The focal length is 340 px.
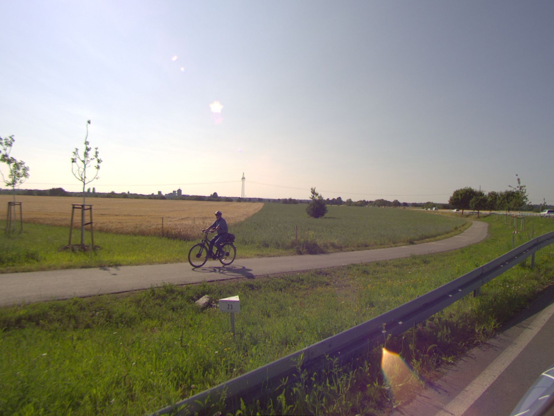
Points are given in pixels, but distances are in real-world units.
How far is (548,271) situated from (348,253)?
9.74m

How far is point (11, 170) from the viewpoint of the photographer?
66.1ft

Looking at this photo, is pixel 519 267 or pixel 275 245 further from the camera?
pixel 275 245

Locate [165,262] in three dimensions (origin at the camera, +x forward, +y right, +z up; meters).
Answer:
(11.25, -3.63, -1.72)

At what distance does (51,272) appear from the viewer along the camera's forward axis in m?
8.80

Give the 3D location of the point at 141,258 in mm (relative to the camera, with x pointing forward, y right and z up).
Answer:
(12026, -4708, -1681)

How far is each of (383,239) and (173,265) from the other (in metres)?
17.8

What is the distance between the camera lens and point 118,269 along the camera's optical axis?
9.62 m

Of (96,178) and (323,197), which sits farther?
(323,197)

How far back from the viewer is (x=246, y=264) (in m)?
11.6

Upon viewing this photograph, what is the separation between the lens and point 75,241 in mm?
14591

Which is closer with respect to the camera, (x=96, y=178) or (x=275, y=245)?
(x=96, y=178)

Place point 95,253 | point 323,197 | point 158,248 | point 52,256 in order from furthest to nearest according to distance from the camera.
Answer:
point 323,197 → point 158,248 → point 95,253 → point 52,256

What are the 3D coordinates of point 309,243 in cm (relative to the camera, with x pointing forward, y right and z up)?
(1692, 159, -167)

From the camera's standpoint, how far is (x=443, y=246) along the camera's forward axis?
23.4 m

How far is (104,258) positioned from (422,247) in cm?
1887

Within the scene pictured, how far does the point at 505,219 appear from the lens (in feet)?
243

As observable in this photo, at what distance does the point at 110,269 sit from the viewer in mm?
9492

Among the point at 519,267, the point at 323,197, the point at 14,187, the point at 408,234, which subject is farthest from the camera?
the point at 323,197

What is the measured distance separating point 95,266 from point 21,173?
15.2 m

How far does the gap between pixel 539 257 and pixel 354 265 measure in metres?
5.34

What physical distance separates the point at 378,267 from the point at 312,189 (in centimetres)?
6448

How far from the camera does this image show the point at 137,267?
1009cm
